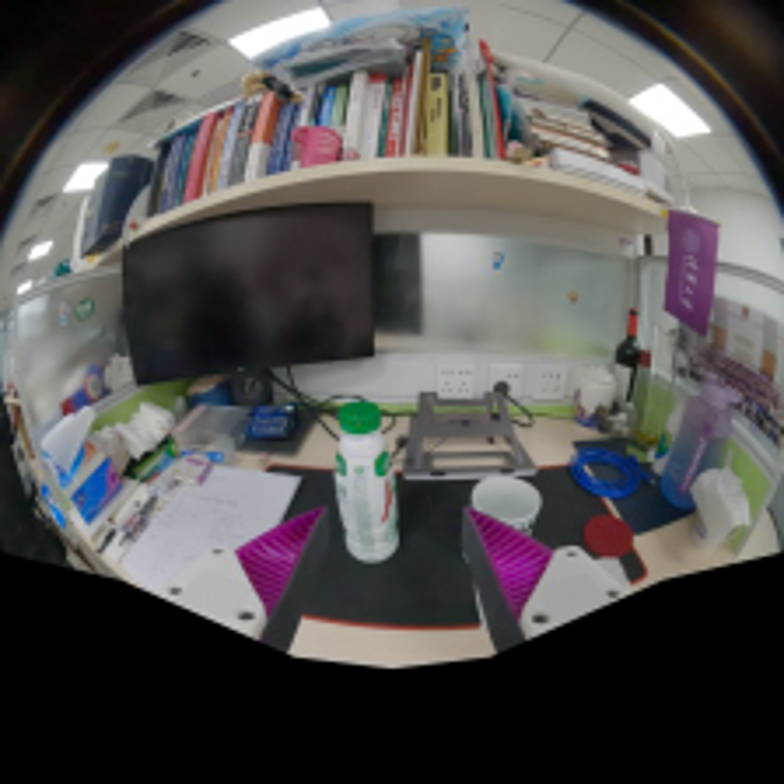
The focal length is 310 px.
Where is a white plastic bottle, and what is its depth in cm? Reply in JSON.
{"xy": [362, 463], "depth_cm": 27.1}
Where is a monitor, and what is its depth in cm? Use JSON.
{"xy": [278, 288], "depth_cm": 53.4}
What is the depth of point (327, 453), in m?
0.57
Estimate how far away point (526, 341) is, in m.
0.65
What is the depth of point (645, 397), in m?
0.47
